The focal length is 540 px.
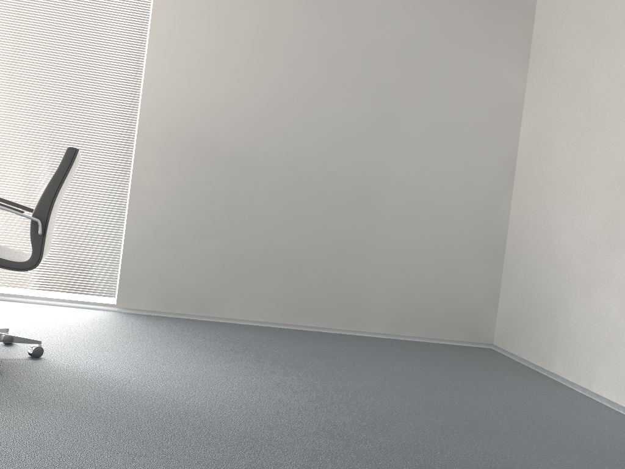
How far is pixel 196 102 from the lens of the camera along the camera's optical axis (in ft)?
13.8

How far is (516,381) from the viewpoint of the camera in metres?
3.47

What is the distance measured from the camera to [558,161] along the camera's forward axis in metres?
3.98

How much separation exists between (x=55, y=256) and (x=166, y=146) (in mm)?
1198

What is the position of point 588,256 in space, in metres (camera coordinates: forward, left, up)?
(3.51, -1.79, -0.14)

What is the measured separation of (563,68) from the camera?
160 inches

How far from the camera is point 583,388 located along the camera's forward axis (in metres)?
3.39

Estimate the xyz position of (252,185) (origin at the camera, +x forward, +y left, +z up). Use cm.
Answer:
(427, 47, 39)

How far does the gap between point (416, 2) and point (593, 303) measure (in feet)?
8.87

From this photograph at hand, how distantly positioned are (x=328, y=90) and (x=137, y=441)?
10.4ft

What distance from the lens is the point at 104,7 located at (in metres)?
4.15

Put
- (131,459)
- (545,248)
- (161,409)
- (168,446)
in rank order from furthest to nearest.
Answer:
(545,248) → (161,409) → (168,446) → (131,459)

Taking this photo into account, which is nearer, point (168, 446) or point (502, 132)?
point (168, 446)

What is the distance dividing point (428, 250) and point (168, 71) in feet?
8.23

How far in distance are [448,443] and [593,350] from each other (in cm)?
165

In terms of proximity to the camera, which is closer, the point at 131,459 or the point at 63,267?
the point at 131,459

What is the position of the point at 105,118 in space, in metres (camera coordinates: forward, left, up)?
(4.17, 1.59, 0.90)

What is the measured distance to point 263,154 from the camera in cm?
428

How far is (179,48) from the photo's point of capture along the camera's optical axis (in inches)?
164

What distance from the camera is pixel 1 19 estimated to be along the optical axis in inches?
159

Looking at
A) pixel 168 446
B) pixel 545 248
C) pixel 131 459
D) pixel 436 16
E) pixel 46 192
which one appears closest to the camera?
pixel 131 459

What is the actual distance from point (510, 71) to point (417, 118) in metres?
0.91

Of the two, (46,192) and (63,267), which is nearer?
(46,192)
